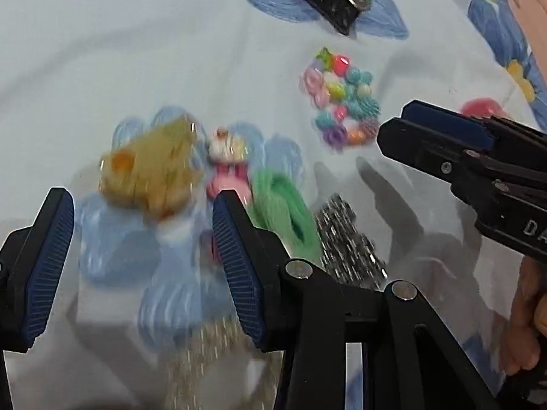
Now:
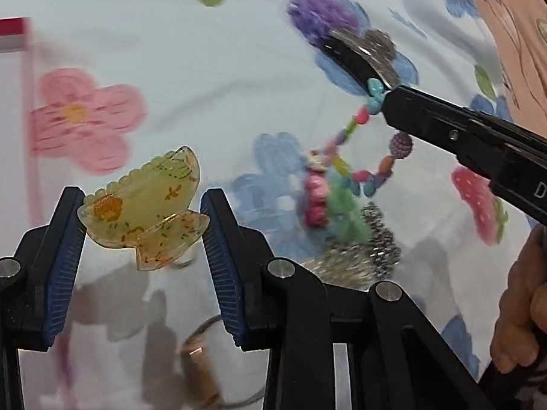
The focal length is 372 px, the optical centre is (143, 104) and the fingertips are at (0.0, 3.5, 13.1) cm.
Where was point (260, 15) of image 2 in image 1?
out of view
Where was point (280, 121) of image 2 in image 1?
[162, 87]
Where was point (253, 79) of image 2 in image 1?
[118, 26]
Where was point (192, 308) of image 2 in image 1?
[28, 398]
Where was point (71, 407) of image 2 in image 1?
out of view
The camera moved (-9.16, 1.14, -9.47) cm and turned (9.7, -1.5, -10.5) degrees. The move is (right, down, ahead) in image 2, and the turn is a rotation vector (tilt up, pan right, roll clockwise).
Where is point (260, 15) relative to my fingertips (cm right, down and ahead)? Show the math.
In image 1: out of view, so can't triangulate
Depth by eye ≈ 34.2 cm
Right of the camera ≈ 11.4 cm
Down from the camera ≈ -8.7 cm
From the fingertips = (right, down, depth) − fingertips = (11.4, -8.7, 34.2) − (0.0, 3.5, 13.1) = (11.4, -12.2, 21.1) cm
Between the fingers? no
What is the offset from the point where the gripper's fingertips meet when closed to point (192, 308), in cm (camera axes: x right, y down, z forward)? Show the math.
In image 1: (28, 398)
Lens distortion: too large to triangulate
Depth by eye ≈ 18.1 cm
Right of the camera ≈ 2.7 cm
Down from the camera ≈ 11.2 cm
From the fingertips = (right, down, depth) − fingertips = (2.7, 11.2, 18.1) − (0.0, 3.5, 13.1) = (2.7, 7.7, 5.0) cm
Between the fingers? no
